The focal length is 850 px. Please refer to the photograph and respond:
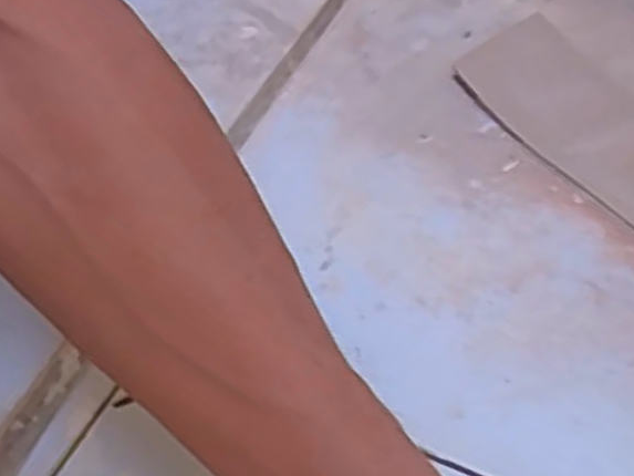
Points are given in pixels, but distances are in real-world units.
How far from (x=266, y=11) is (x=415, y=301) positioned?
22.8cm

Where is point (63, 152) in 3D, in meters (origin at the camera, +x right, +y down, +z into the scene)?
(-0.070, -0.024, 0.245)

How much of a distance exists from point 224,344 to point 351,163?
0.271 m

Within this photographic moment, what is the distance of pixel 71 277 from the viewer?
24.7cm

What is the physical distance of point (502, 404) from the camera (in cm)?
40.6

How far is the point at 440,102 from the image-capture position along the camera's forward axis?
51.9cm

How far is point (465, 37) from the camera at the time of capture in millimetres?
547

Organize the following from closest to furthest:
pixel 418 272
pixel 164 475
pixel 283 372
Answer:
pixel 283 372 → pixel 164 475 → pixel 418 272

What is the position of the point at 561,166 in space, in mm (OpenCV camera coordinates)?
(140, -41, 477)

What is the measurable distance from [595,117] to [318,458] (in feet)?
1.092

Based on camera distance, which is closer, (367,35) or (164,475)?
(164,475)

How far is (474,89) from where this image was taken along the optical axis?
515 mm

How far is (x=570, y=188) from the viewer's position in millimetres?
469

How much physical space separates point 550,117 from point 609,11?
0.353 ft

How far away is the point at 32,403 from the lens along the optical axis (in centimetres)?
41.6

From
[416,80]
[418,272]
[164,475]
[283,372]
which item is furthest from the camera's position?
[416,80]

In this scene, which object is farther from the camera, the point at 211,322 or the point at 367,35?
the point at 367,35

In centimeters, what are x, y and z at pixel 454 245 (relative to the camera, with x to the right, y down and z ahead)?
(7.6, 0.4, 46.2)

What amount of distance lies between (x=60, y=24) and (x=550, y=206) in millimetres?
301

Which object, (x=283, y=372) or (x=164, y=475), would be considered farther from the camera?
(x=164, y=475)

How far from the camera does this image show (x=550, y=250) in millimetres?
452

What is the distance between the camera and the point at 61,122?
24.5 cm
